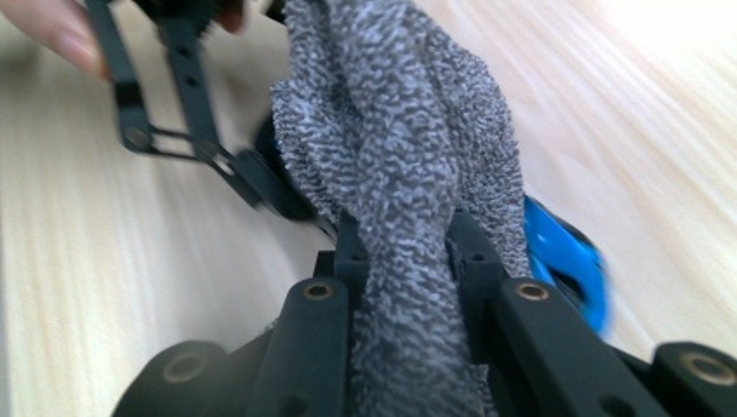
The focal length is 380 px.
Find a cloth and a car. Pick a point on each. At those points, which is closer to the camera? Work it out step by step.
Cloth: at (409, 131), depth: about 8.2 cm
Car: at (560, 261), depth: about 11.9 cm
Depths: 8.2 < 11.9
Closer: cloth
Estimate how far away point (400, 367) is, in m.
0.070
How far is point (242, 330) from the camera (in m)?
0.153
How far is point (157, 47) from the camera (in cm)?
22.5
